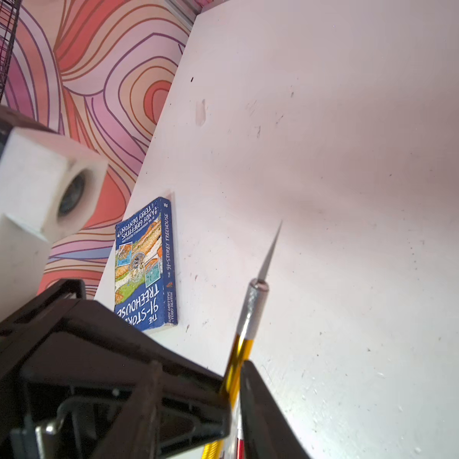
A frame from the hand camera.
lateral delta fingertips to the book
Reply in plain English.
For the book: 0.101 meters to the left.
